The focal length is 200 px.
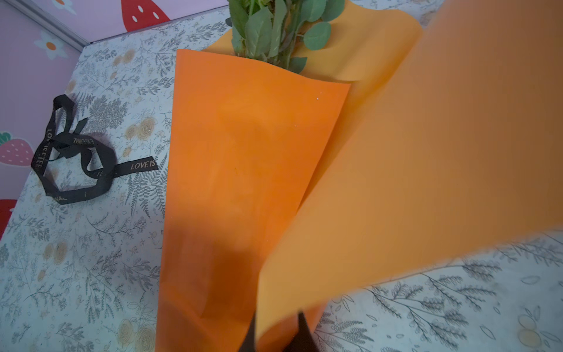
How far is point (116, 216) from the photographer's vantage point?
0.337 metres

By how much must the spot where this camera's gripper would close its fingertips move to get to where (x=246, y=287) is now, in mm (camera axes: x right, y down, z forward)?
(-33, 66, 118)

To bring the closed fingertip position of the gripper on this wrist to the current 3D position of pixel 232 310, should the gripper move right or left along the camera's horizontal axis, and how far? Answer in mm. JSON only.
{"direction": "left", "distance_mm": 48}

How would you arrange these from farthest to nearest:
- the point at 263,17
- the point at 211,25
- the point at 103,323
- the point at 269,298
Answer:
1. the point at 211,25
2. the point at 103,323
3. the point at 263,17
4. the point at 269,298

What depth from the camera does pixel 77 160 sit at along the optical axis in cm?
42.3

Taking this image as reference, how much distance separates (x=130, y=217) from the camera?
32.5 cm

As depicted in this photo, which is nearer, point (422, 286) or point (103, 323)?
point (422, 286)

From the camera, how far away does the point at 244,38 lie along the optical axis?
287 millimetres

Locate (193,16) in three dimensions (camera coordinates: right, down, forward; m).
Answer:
(-0.179, -0.306, 0.416)

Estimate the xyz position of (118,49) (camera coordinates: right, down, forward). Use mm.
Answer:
(-392, -282, 486)

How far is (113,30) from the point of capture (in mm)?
529

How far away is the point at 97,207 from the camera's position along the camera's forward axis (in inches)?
14.21

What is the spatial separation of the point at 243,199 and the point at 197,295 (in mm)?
116

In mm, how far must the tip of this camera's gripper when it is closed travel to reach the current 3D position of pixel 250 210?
130

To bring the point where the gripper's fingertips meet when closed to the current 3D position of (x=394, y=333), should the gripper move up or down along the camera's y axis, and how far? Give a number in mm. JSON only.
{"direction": "down", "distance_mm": 83}

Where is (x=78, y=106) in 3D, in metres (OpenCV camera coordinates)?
(-0.489, -0.150, 0.483)

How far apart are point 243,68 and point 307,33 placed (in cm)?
9.3

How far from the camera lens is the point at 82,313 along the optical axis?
0.307 m

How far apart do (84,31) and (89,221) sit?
52.9cm

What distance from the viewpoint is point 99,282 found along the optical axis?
0.312 m

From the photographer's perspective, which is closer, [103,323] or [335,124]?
[335,124]

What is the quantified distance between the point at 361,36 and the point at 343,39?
0.075 feet

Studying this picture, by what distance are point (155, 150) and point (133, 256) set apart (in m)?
0.162

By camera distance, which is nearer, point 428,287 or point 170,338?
point 428,287

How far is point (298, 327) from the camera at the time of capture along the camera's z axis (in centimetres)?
6.3

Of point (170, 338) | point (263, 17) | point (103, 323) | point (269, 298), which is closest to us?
point (269, 298)

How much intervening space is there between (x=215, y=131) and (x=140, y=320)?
0.260 metres
